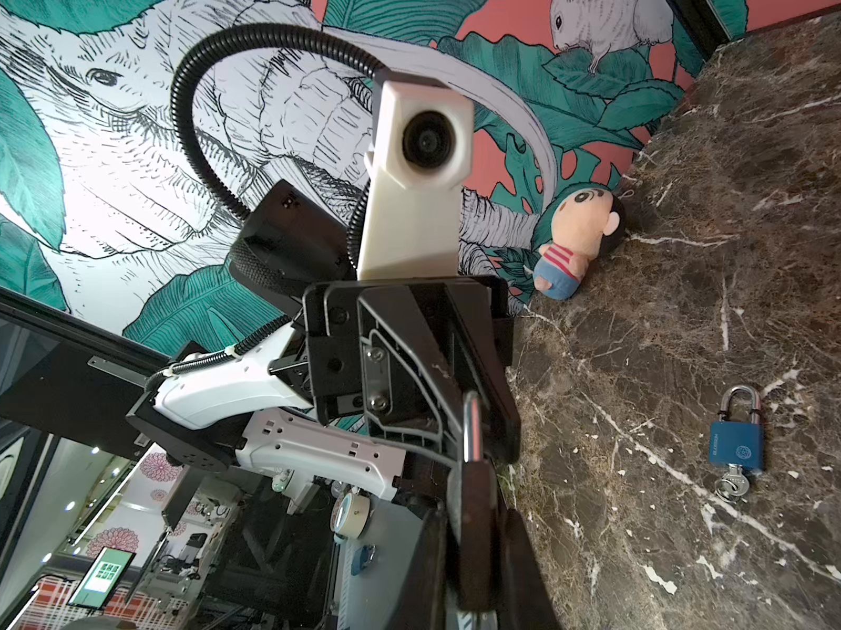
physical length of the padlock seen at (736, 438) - 6.9 cm
